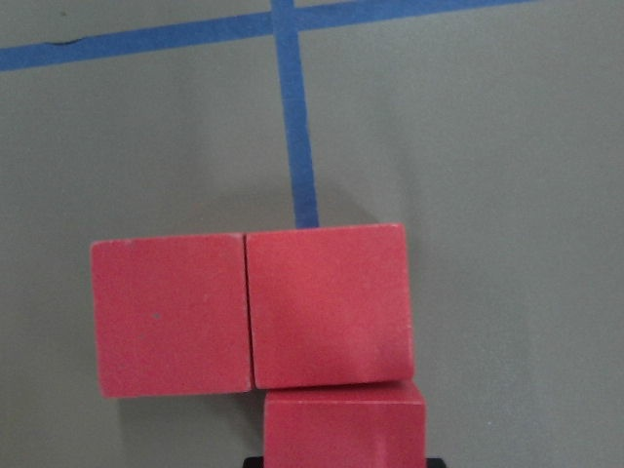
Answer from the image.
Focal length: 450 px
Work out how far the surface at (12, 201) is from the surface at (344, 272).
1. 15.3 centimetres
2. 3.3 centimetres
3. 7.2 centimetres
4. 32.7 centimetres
1
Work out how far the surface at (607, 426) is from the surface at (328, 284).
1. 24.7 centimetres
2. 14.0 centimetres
2
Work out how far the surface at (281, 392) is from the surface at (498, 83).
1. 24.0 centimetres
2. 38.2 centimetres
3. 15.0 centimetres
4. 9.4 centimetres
3
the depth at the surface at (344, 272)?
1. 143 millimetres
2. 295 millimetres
1
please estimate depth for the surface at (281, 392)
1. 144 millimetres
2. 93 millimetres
1
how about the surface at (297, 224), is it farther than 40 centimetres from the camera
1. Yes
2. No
2
